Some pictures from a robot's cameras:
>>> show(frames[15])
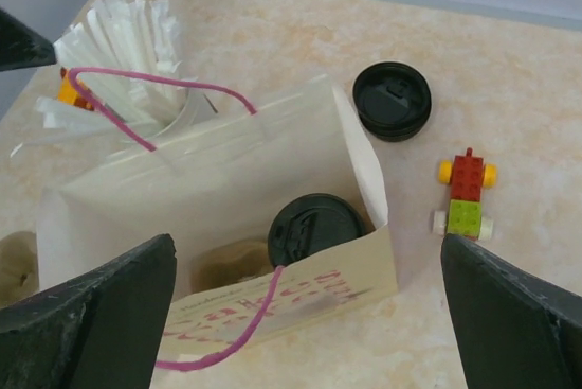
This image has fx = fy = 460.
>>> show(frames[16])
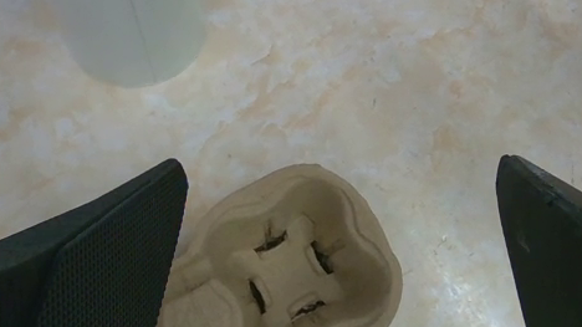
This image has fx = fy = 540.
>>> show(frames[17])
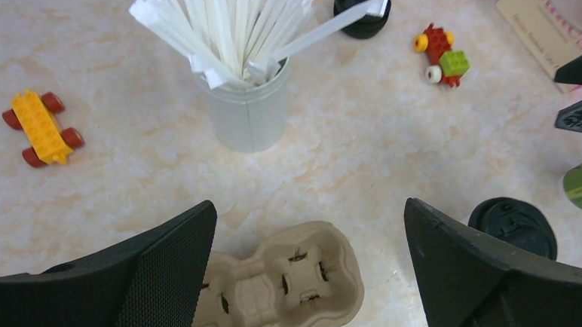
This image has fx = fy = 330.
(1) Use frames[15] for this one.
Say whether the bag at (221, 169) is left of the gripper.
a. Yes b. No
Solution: a.
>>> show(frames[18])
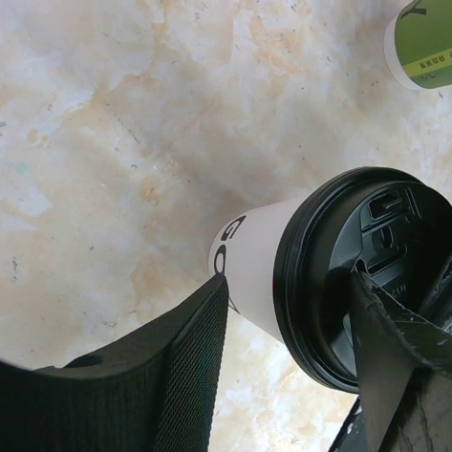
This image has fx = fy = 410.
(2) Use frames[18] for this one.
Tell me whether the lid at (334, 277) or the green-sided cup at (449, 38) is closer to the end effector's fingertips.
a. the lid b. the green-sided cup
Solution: a.
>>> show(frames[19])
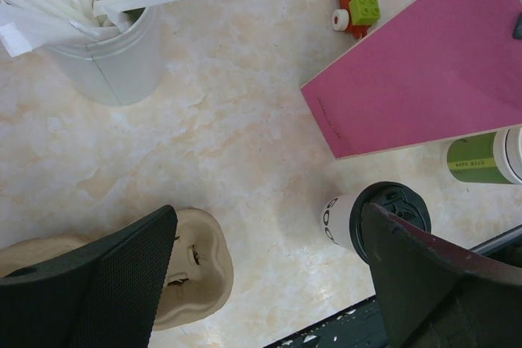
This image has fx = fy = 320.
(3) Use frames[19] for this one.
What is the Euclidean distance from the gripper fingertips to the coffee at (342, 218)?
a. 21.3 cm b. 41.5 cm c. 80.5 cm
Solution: a.
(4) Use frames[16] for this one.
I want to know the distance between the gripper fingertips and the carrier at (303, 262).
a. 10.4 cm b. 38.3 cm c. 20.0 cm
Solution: c.
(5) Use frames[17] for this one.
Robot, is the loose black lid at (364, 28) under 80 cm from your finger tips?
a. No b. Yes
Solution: b.
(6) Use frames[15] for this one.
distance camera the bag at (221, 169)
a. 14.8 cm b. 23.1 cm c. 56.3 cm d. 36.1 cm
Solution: d.
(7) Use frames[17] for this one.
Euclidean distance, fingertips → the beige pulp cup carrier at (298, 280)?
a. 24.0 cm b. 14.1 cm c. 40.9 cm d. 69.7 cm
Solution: a.
